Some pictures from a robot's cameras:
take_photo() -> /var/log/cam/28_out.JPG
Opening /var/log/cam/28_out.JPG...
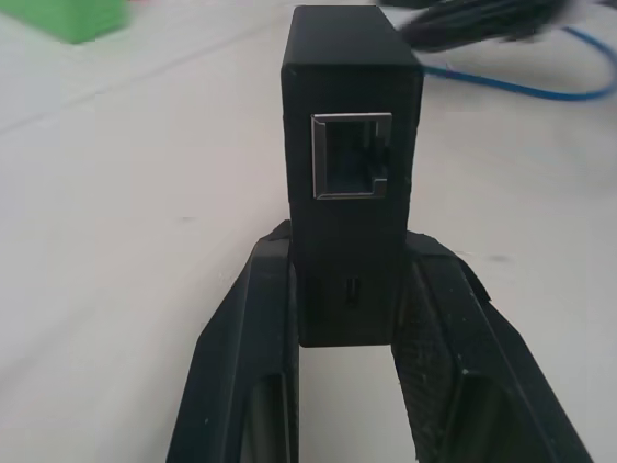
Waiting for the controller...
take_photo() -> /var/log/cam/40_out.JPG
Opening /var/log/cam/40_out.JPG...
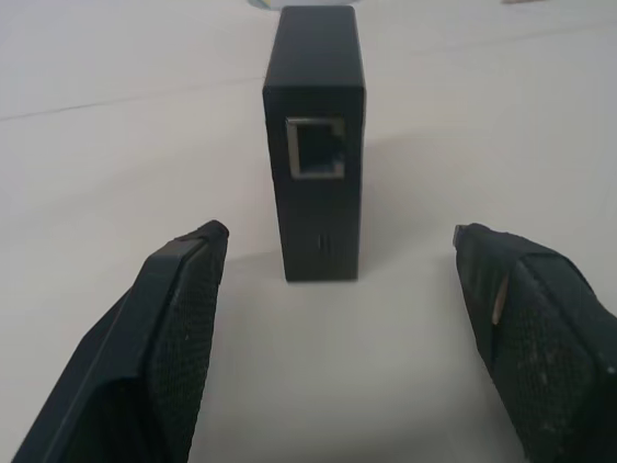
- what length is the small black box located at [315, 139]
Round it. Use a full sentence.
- The longest measurement of the small black box located at [315, 139] is around 7 centimetres.
